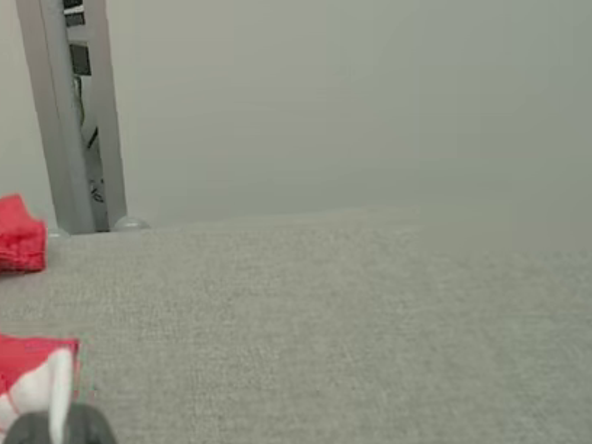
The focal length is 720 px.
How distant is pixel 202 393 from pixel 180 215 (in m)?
0.454

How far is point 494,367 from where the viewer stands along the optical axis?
25.6 centimetres

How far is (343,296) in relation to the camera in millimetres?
298

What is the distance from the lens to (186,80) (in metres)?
0.625

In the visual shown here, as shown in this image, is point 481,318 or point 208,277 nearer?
point 481,318

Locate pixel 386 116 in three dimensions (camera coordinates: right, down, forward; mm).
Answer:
(66, -81, 663)

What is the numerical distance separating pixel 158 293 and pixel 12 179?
386 millimetres

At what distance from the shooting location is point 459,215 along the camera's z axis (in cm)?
37.7

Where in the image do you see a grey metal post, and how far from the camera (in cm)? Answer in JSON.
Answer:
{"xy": [61, 3], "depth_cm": 59.2}

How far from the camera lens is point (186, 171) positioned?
0.658 meters

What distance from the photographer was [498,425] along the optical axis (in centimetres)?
22.8

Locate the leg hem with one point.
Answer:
(58, 405)

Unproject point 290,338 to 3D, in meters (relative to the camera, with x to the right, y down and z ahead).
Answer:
(-0.001, 0.041, 0.265)

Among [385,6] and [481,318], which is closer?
[481,318]

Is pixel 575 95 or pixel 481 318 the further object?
pixel 575 95

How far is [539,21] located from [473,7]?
4.9 centimetres

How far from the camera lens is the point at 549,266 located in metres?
0.325

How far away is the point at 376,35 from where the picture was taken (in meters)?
0.632

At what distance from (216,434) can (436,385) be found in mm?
72
